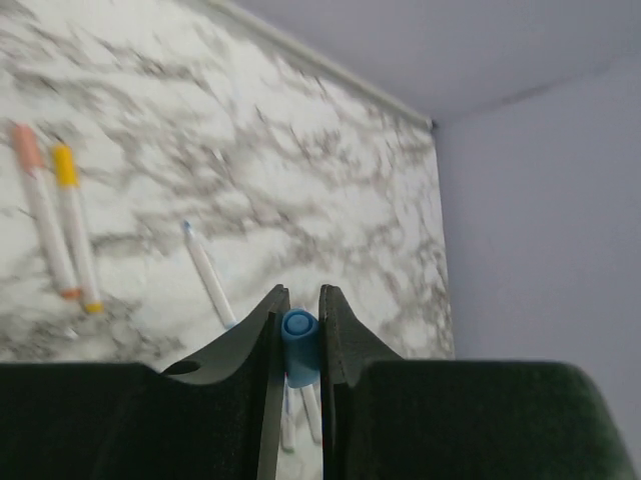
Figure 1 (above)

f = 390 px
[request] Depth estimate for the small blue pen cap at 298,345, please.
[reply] About 11.7 centimetres from the camera.
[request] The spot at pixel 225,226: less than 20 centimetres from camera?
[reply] No
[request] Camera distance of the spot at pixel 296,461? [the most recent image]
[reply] It's 42.4 centimetres away.
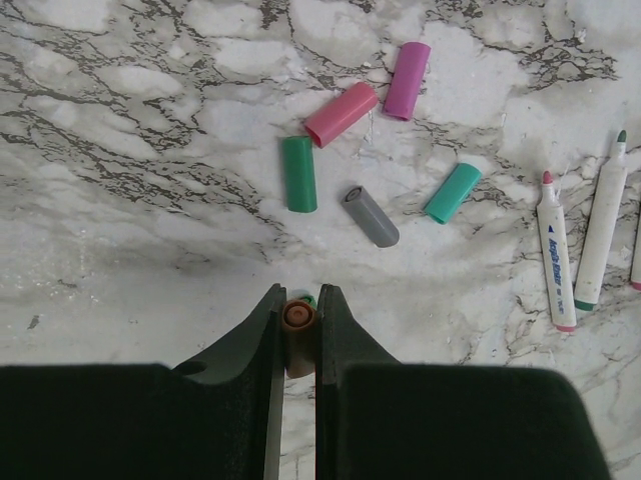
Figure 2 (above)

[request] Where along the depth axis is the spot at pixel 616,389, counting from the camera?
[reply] That's 31.0 centimetres.
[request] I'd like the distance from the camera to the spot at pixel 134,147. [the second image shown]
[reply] I'd say 14.4 centimetres.
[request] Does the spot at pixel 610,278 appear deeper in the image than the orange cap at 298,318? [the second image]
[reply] Yes
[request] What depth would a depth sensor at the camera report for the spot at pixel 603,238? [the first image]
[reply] It's about 63.6 centimetres away.
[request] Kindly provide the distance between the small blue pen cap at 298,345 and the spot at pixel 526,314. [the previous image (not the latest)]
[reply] Approximately 70.2 centimetres.
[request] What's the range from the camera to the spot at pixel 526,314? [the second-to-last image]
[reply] The depth is 70.4 centimetres.
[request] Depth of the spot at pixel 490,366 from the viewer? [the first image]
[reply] The spot at pixel 490,366 sits about 3.4 centimetres away.
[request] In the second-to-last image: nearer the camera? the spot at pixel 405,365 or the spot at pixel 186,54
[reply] The spot at pixel 405,365, I think.
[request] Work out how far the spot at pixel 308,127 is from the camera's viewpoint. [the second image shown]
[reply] Looks like 15.8 centimetres.
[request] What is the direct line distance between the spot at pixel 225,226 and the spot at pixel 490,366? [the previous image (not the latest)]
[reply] I'd say 37.4 centimetres.
